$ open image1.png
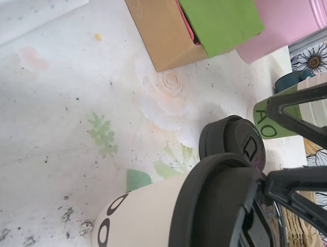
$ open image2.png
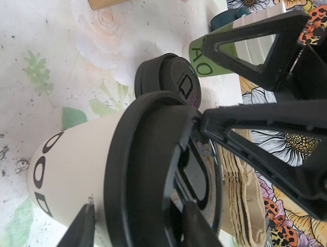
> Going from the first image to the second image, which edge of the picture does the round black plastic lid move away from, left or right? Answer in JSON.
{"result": "right"}
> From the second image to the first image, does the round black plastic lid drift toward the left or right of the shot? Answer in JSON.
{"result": "right"}
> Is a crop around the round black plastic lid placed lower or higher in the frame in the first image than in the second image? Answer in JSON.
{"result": "lower"}
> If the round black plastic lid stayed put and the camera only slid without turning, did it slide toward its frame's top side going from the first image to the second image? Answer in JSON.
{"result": "no"}
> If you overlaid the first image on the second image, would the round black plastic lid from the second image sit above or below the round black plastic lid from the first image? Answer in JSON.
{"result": "above"}
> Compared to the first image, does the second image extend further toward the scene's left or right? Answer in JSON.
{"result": "right"}
